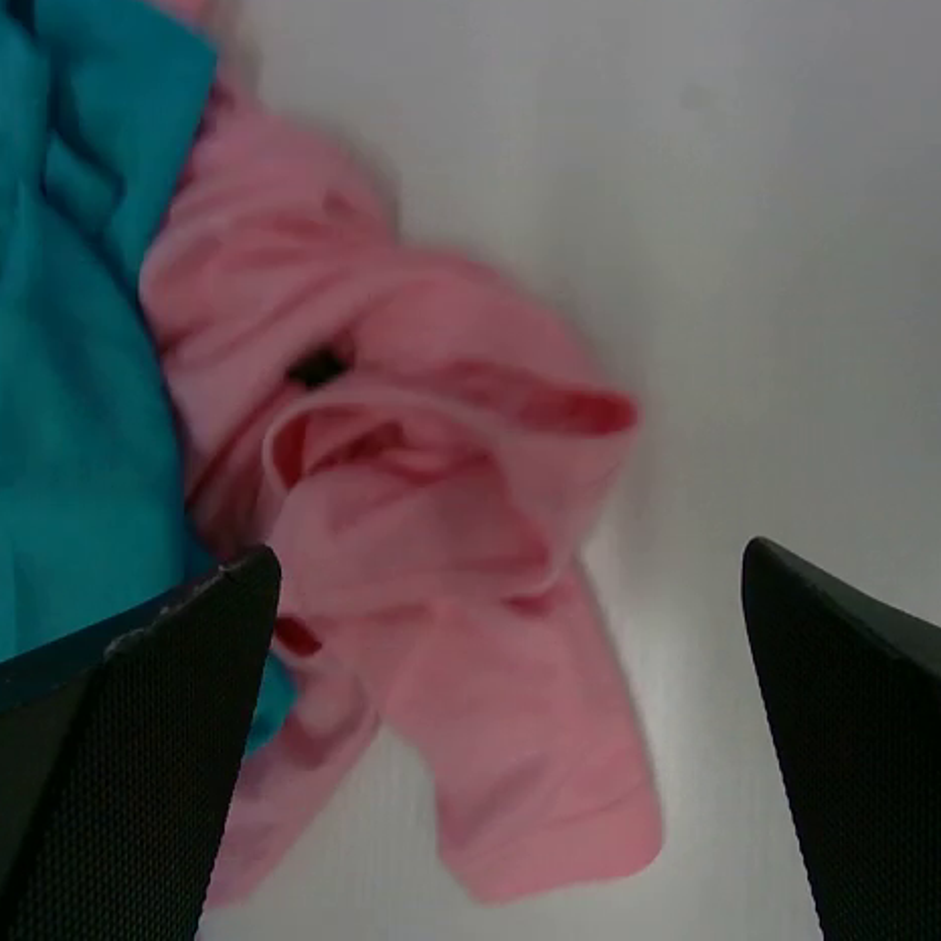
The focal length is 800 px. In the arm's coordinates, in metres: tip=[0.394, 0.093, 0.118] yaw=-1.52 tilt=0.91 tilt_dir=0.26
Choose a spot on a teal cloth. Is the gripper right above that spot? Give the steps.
Teal cloth: pixel (17, 454)
Where the gripper would land: (581, 523)
Offset right in the picture ≈ -0.152 m
Offset up in the picture ≈ 0.022 m
Picture right, in the arm's axes = (cos(yaw), sin(yaw)) = (cos(-1.52), sin(-1.52)) = (0.051, -0.999)
Picture up, in the arm's axes = (-sin(yaw), cos(yaw)) = (0.999, 0.051)
Move = offset right × picture right + offset up × picture up = -0.152 × (0.051, -0.999) + 0.022 × (0.999, 0.051) = (0.014, 0.153) m
New position = tip + move = (0.394, 0.093) + (0.014, 0.153) = (0.408, 0.246) m
Length of the move = √(0.014² + 0.153²) = 0.154 m
Lined up (within 0.02 m)? 0.154 ≥ 0.02, so no
